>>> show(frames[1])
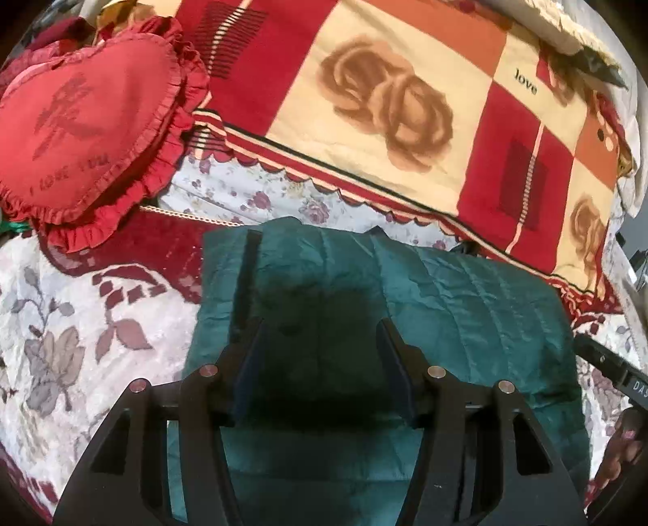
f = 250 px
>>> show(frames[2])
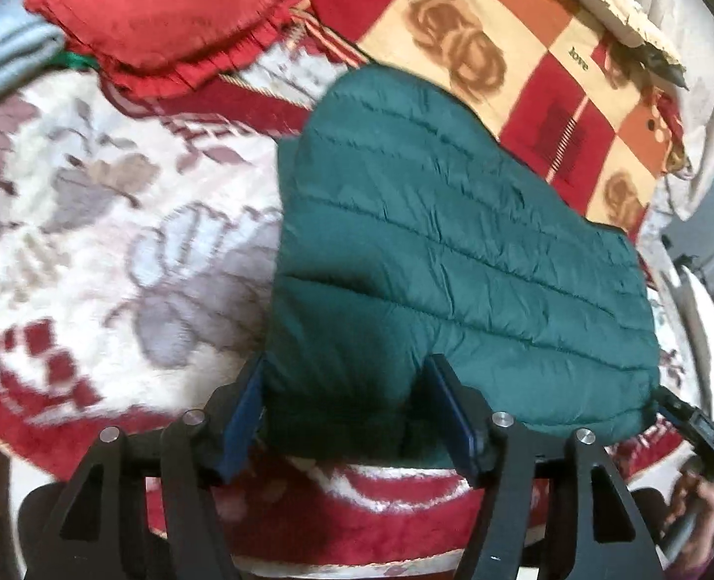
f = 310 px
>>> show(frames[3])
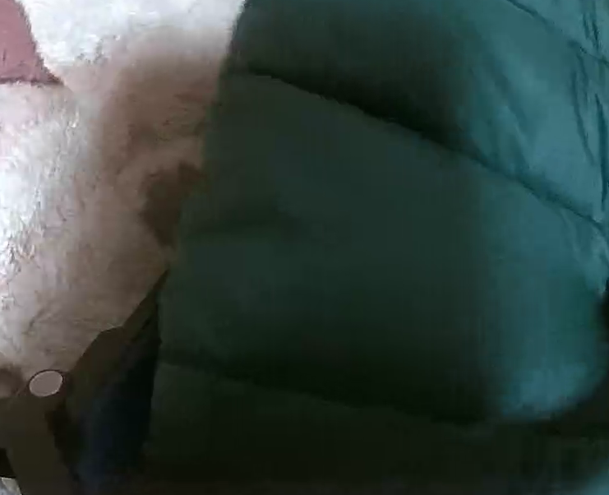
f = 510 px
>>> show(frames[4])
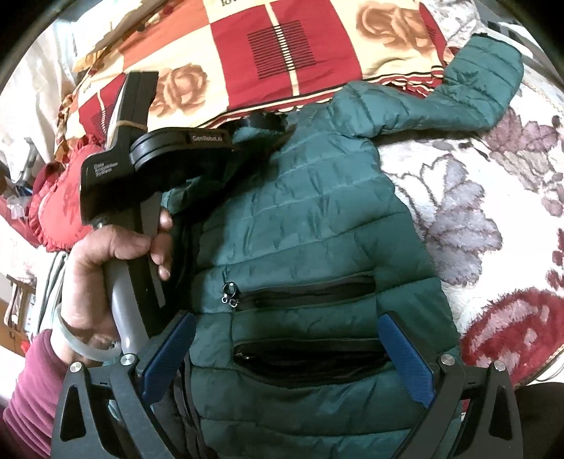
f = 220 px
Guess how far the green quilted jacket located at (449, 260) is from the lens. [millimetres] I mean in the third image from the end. 144
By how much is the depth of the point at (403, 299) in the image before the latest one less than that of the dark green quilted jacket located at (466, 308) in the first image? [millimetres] 96
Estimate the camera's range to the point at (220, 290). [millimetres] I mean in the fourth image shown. 182
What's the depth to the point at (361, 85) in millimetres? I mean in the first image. 266
